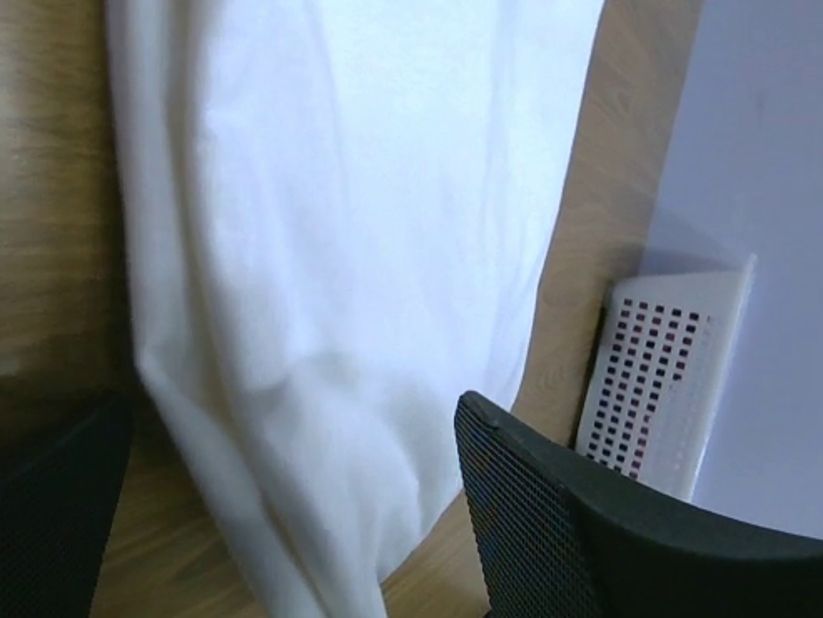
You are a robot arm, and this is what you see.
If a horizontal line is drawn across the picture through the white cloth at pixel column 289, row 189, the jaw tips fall below it.
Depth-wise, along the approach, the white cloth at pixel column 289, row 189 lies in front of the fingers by 3.2 centimeters.
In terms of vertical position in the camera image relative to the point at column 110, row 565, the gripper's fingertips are further up.
